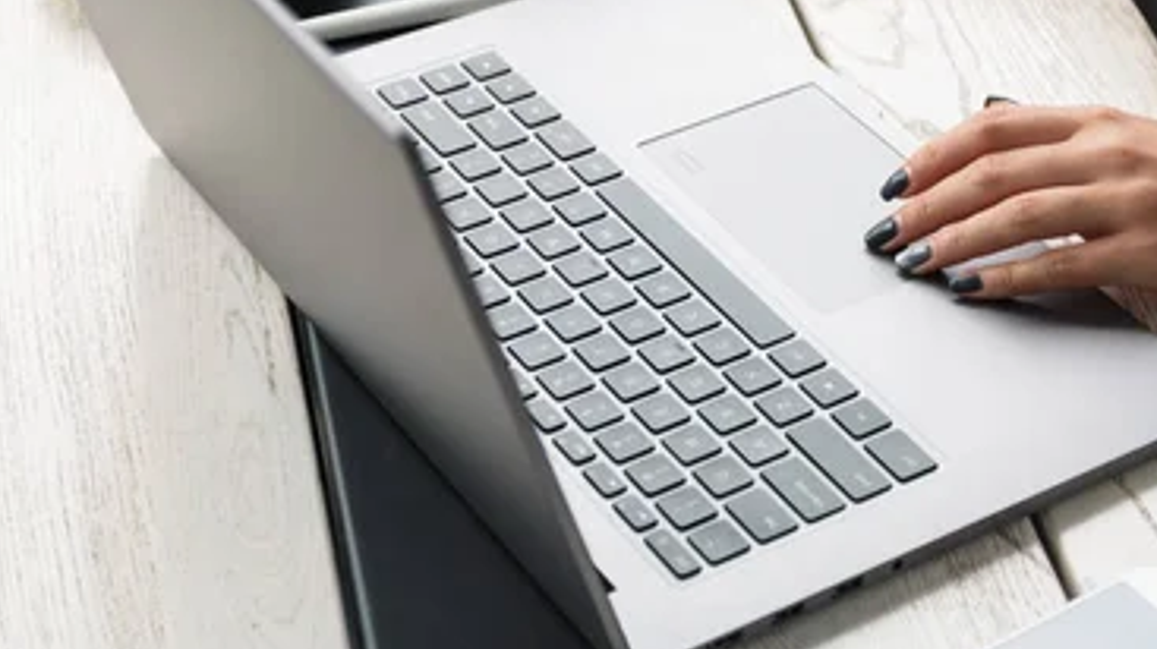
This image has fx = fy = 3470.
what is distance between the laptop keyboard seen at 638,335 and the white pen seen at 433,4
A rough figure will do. Looks like 23 cm.
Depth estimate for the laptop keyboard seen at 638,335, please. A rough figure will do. I'd estimate 127 cm.
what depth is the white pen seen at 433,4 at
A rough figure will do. Close to 144 cm.
